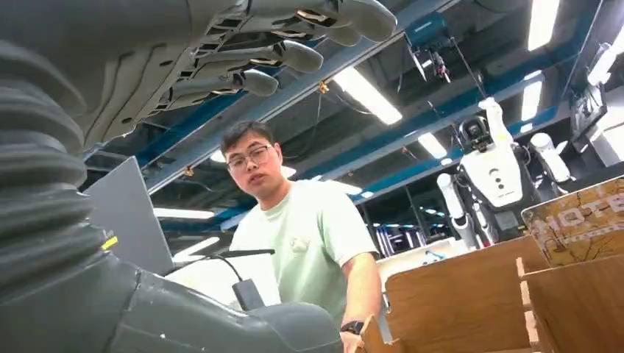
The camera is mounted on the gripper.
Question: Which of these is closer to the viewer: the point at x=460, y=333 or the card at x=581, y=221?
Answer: The card at x=581, y=221

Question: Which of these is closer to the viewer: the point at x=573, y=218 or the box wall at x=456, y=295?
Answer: The point at x=573, y=218

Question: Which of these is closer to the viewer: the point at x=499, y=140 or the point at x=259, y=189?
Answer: The point at x=259, y=189

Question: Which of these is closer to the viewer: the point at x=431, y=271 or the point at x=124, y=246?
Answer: The point at x=431, y=271

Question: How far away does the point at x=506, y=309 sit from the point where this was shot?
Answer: 200 mm

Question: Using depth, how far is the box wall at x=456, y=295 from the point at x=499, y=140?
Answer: 1898 mm

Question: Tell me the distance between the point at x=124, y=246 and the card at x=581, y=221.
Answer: 775 mm

